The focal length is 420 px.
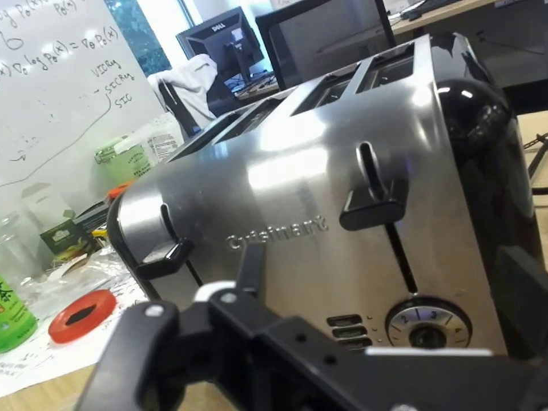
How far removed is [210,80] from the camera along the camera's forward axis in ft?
8.185

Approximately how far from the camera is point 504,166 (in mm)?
200

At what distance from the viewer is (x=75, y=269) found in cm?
75.6

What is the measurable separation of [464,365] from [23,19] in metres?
1.002

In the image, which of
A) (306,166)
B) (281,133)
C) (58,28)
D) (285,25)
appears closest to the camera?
(306,166)

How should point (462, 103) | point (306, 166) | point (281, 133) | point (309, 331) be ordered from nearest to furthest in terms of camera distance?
point (309, 331) → point (462, 103) → point (306, 166) → point (281, 133)

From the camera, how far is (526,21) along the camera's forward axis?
194.5cm

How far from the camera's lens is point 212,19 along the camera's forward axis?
2.769 meters

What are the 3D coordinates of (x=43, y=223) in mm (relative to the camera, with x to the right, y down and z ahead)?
(-441, 35, 841)

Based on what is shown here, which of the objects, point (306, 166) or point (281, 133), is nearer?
point (306, 166)

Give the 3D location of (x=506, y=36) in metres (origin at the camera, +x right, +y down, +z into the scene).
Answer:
(1.149, -0.836, 2.004)

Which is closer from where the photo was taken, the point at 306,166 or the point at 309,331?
the point at 309,331

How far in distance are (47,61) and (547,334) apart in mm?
978

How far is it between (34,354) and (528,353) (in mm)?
559

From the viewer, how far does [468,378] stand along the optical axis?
8.5cm

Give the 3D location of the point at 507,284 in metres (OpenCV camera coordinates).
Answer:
(0.084, 0.028, 0.145)

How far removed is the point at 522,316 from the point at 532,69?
240.5 centimetres

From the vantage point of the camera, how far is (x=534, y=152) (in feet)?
1.481

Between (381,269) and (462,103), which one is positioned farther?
(381,269)

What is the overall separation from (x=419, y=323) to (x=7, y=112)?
0.850 m

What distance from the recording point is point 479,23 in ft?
6.592

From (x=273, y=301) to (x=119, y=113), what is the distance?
32.49 inches

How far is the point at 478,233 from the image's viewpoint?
21.1 centimetres
